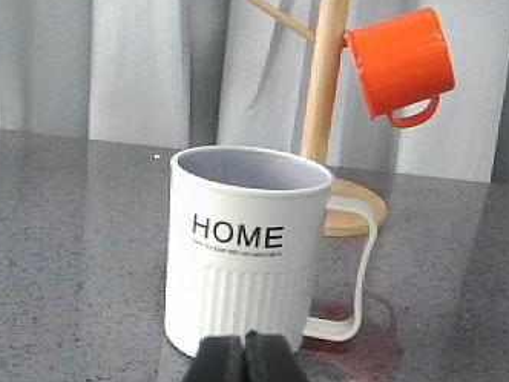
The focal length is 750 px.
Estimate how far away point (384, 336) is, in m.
0.431
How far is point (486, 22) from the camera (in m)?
0.703
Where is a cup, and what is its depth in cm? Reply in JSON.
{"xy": [400, 55], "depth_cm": 55.8}
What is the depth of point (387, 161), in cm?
77.4
